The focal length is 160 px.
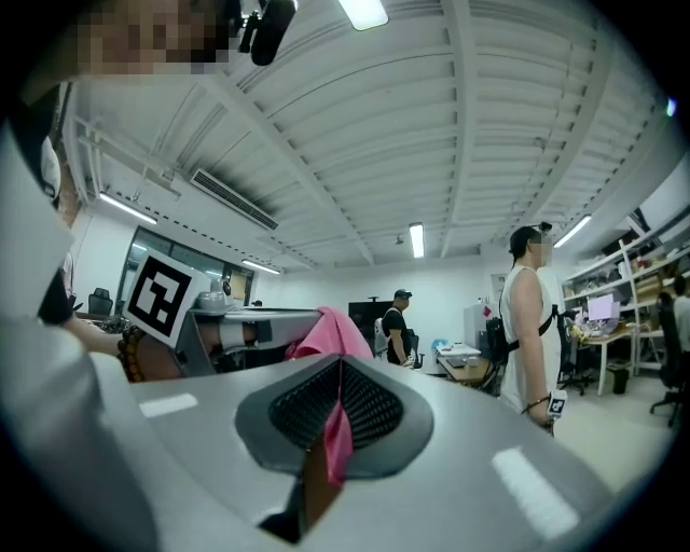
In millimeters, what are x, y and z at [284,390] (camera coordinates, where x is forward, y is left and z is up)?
(58, 26, -53)

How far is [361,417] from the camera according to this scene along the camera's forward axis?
74mm

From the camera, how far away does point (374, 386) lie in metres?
0.071

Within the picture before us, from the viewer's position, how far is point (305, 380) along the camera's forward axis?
0.231ft

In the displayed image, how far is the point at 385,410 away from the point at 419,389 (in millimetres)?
19

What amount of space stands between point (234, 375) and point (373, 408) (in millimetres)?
71

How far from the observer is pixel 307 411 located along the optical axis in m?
0.071

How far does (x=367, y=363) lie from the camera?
0.300 ft

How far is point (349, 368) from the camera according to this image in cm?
9.4

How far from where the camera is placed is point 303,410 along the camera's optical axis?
0.068 metres

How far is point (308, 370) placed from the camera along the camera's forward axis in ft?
0.261

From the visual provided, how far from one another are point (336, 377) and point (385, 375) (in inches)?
1.55

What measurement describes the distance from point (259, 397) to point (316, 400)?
0.040 meters

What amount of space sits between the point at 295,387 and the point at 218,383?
0.116 ft

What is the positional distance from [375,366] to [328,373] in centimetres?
3.0

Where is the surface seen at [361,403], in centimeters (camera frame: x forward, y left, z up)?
(7.9, -1.0, -8.0)

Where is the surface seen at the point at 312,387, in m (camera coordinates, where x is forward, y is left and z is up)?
(0.075, 0.017, -0.064)

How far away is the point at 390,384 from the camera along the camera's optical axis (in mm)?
67
